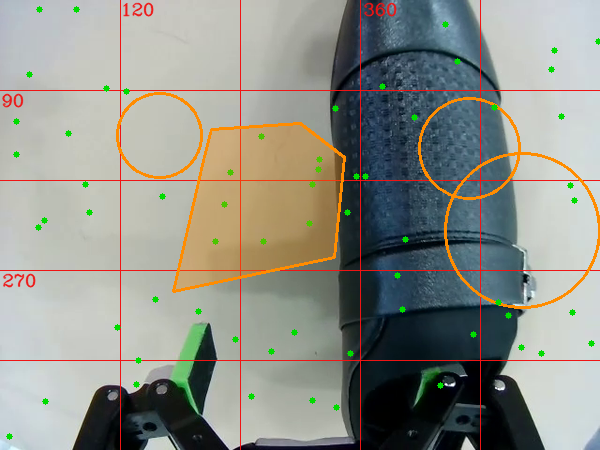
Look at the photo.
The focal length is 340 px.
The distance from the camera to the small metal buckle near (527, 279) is 110 mm.
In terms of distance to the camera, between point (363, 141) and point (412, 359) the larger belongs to point (363, 141).
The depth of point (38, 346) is 236 mm.
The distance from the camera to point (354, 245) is 127 mm.
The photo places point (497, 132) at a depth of 118 mm.
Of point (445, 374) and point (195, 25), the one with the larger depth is point (195, 25).
